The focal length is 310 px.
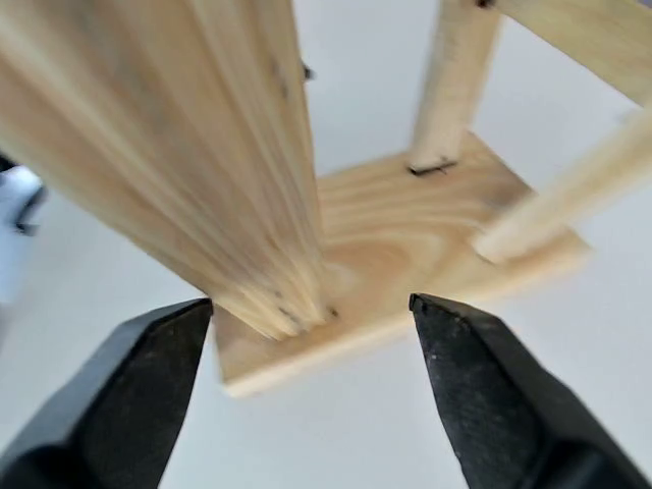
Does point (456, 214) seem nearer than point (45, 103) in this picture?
No

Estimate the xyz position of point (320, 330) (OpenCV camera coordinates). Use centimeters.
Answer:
(0.0, 3.2, 16.6)

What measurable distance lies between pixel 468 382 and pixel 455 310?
18 millimetres

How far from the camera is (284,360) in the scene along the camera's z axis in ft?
0.521

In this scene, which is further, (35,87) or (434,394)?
(434,394)

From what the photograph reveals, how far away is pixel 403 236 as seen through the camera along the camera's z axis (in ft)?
0.648

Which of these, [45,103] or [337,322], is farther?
[337,322]

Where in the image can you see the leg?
(204, 152)

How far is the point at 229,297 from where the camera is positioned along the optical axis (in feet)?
0.337

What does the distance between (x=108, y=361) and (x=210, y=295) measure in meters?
0.038

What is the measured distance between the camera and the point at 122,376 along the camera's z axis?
59 mm

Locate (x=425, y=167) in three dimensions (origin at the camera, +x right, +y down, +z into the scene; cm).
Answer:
(7.5, -7.5, 22.2)

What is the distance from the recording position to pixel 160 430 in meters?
0.070

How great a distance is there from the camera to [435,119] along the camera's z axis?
19.1cm

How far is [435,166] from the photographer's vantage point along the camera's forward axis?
223 millimetres

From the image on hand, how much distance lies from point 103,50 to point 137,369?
0.189ft

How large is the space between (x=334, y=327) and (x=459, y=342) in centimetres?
9.8

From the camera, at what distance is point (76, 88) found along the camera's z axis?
0.171 ft
